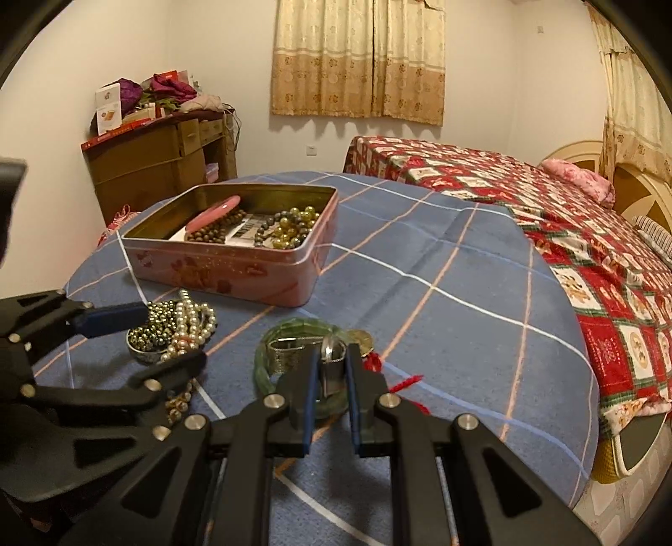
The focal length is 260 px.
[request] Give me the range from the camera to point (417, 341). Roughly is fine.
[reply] It's roughly 0.17 m from the lens.
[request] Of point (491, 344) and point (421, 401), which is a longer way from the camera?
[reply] Point (491, 344), it's more distant.
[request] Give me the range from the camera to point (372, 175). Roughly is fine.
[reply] Estimated at 0.97 m.
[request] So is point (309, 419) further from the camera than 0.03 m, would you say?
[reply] yes
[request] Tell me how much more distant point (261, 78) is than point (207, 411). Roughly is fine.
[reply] Point (261, 78) is farther by 1.43 m.
